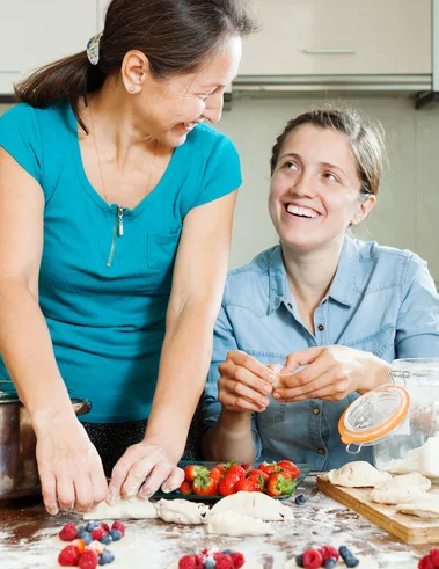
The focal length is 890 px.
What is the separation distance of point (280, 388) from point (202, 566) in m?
0.50

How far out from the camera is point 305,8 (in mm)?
3213

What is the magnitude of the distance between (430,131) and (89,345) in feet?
7.72

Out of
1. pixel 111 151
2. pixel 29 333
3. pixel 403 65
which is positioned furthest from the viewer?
pixel 403 65

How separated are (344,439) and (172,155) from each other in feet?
1.85

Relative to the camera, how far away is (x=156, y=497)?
120 centimetres

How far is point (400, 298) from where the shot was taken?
5.77 ft

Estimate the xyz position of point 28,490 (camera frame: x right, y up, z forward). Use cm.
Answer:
(-26, -28, 119)

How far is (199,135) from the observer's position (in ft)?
4.97

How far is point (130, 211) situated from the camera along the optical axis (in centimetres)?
144

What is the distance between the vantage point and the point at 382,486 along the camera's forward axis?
3.86ft

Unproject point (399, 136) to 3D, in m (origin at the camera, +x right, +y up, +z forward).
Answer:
(0.71, 0.58, 3.48)

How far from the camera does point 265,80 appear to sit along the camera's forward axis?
127 inches

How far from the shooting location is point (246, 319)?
69.7 inches

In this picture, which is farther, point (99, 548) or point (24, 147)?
point (24, 147)

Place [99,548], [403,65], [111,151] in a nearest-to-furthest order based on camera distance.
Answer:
1. [99,548]
2. [111,151]
3. [403,65]

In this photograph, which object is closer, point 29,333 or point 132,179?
point 29,333

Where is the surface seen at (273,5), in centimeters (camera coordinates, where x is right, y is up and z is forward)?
(20, 102, 321)

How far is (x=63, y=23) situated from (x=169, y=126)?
2.06m

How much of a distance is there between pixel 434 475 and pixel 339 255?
65cm

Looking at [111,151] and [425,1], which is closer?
[111,151]

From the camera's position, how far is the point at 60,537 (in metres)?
1.05

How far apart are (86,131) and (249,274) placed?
53 cm
